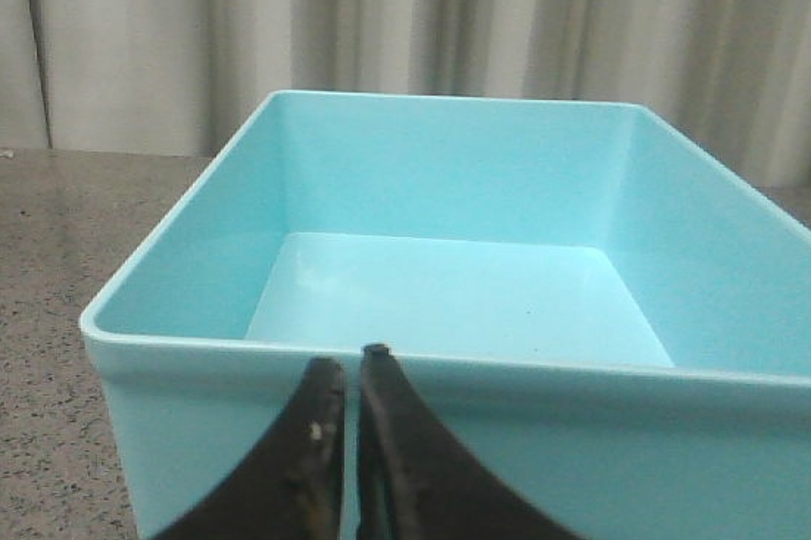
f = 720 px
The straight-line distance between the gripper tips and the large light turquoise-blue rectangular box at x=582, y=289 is 34 cm.
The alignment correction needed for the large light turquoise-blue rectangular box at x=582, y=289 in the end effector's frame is 14 cm right and 11 cm down.
